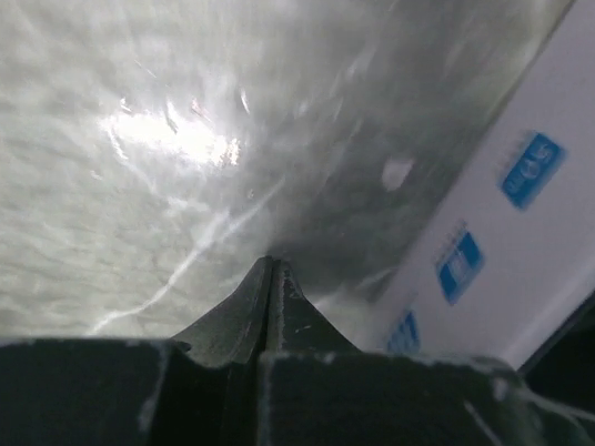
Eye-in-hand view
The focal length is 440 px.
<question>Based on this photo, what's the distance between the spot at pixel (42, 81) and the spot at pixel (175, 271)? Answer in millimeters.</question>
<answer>74 mm.</answer>
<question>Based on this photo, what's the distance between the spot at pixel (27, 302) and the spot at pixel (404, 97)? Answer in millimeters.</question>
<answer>158 mm.</answer>
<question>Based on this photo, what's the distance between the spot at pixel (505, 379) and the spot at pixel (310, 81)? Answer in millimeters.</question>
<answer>104 mm.</answer>
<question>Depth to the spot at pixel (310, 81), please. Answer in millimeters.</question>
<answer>122 mm.</answer>
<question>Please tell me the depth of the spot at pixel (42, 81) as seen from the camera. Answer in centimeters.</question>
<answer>12.6 cm.</answer>
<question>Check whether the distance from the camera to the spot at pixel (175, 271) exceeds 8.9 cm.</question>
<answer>Yes.</answer>
